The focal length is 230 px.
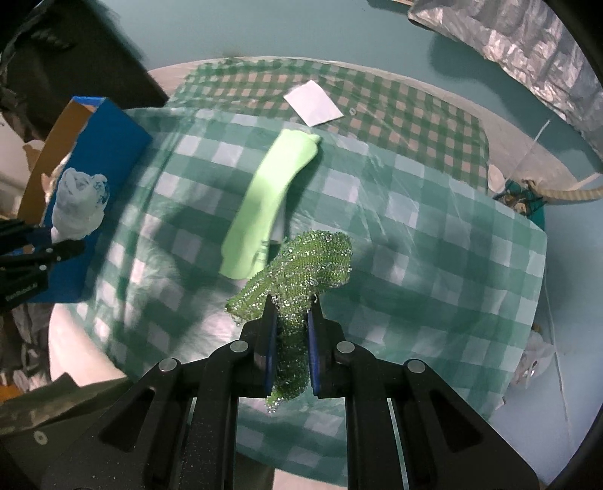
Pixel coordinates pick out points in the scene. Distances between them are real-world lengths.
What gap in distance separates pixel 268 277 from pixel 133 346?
10.12 inches

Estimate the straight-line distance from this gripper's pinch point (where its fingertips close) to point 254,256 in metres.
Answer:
0.100

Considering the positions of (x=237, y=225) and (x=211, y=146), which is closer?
(x=237, y=225)

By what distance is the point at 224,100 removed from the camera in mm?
692

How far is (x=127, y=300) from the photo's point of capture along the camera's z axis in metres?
0.243

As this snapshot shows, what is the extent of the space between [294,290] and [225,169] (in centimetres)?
20.1

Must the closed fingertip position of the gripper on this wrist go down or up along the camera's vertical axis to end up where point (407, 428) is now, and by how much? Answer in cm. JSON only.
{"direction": "down", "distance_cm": 1.9}

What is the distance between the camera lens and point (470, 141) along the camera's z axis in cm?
51.5

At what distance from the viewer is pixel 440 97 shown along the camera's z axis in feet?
1.766

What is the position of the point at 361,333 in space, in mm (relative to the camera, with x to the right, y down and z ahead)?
(66, 85, 202)

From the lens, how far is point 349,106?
1.981 feet

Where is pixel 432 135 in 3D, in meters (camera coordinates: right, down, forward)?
(0.429, -0.331, 0.559)

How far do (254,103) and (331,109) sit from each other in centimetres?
26.4

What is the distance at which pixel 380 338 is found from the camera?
0.649ft

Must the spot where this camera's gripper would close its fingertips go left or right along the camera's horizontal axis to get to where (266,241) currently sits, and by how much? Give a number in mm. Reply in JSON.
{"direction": "left", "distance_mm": 24}

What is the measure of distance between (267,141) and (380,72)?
631 millimetres

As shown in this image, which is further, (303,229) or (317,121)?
(317,121)

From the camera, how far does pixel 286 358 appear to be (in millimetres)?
98

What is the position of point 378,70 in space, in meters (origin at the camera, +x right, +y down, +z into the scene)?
(0.282, -0.566, 0.564)

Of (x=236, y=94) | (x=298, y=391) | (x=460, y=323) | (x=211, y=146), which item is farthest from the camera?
(x=236, y=94)

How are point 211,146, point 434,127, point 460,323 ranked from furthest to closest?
point 434,127, point 211,146, point 460,323

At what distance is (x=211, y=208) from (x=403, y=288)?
218 mm

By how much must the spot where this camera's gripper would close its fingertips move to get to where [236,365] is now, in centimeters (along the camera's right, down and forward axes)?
(-1.9, 0.4, -6.1)

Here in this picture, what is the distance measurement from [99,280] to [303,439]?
1.139 feet

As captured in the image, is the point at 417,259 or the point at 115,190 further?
the point at 115,190

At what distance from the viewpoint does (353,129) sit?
0.597 metres

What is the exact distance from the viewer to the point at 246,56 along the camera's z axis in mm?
656
